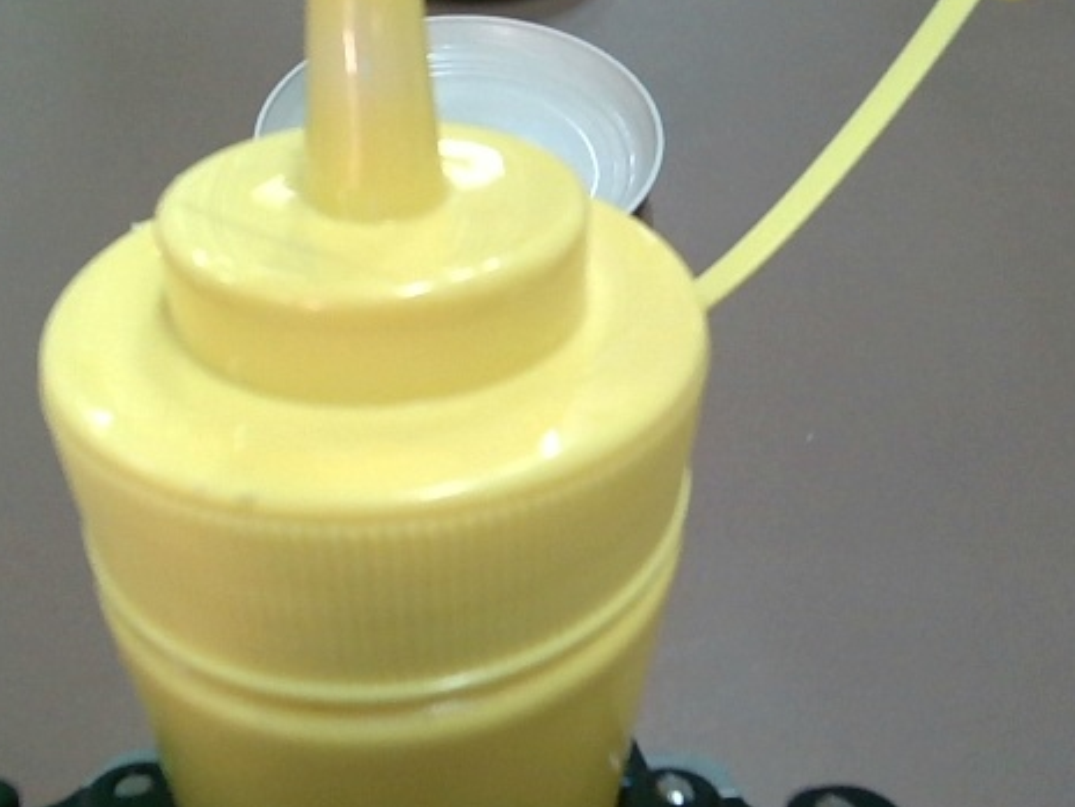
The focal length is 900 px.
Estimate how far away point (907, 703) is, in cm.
29.5
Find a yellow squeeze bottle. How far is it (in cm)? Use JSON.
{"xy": [374, 395], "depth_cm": 6.7}
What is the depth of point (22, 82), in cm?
49.7
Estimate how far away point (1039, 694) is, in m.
0.297
